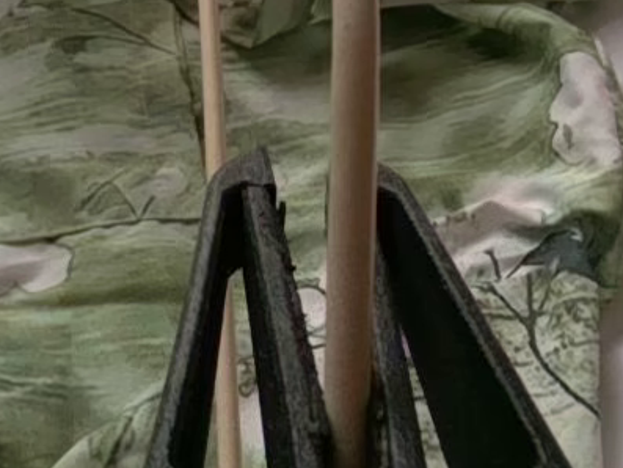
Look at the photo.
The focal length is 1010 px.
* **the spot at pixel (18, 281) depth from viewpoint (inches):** 12.8
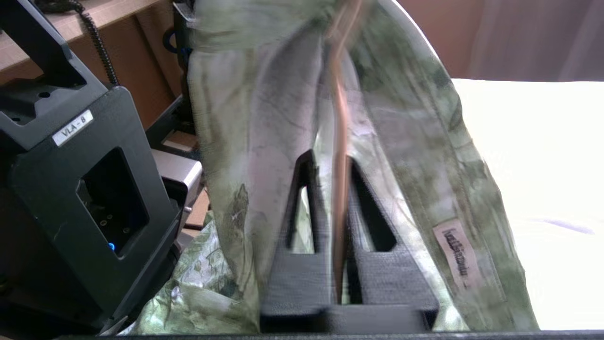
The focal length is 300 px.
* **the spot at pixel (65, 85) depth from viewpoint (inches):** 10.2
